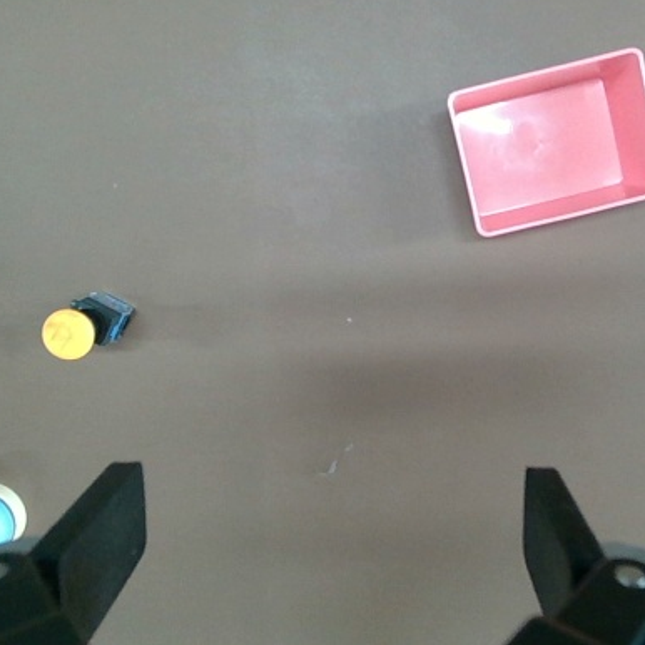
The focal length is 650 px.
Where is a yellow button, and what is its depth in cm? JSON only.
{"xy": [69, 333], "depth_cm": 48.0}
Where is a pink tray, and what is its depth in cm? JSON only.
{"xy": [558, 144], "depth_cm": 53.4}
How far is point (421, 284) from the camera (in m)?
0.550
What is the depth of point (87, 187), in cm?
54.7
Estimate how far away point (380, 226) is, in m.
0.546
